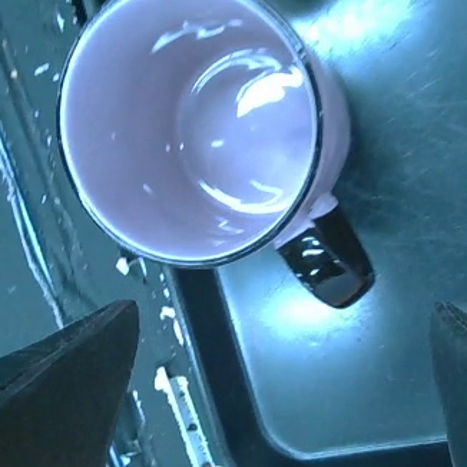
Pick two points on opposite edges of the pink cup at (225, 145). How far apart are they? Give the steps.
Physical size ≈ 8.1 cm
Edge pixels: (195, 265), (262, 3)
Size in pixels = sqrt((262 - 195)^2 + (265 - 3)^2) = 270 px
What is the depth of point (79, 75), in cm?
17.6
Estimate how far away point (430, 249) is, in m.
0.247
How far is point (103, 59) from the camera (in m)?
0.183
